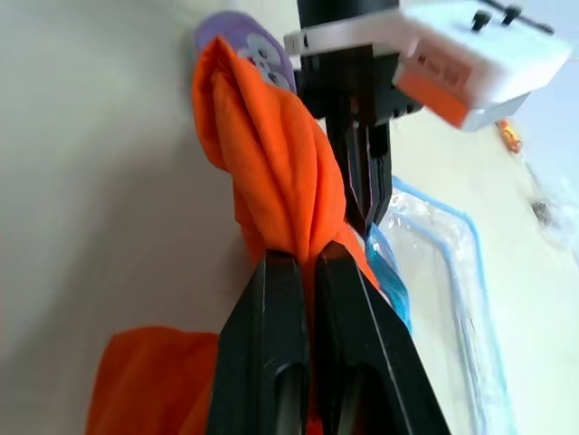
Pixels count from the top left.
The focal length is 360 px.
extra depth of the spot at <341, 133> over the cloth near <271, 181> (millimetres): 80
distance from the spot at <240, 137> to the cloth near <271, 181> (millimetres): 16
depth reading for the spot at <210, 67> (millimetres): 114
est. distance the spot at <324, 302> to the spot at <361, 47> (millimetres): 114
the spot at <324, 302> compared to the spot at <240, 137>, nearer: spot at <324, 302>
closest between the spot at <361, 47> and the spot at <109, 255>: spot at <361, 47>
